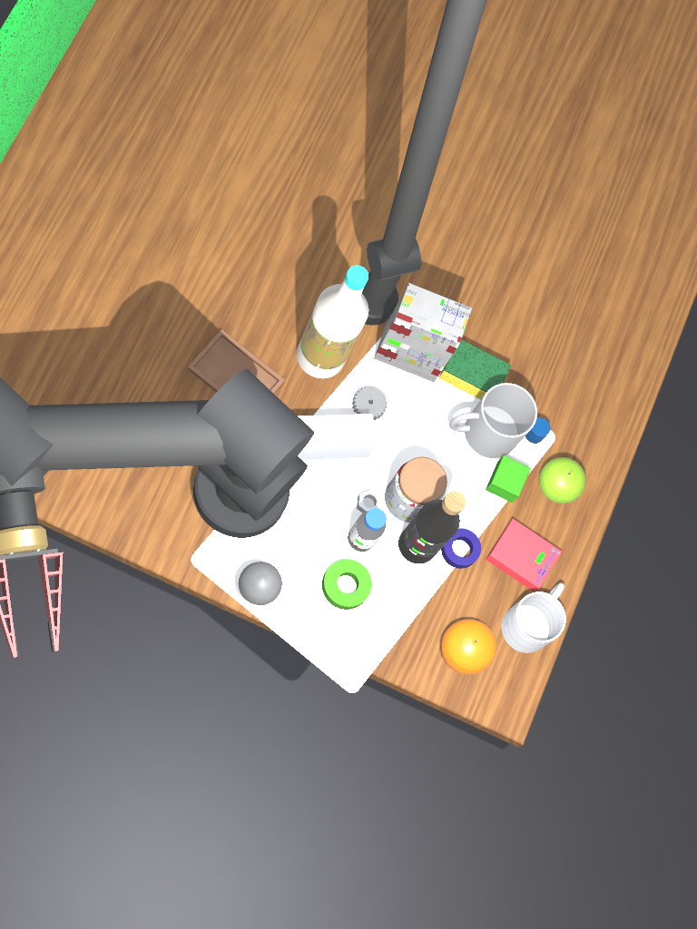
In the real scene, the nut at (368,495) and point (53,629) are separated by 0.60 m, point to point.
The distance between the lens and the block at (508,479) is 2.48 m.
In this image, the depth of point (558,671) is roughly 3.38 m.
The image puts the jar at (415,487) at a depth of 2.38 m.
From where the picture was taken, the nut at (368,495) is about 2.46 m away.
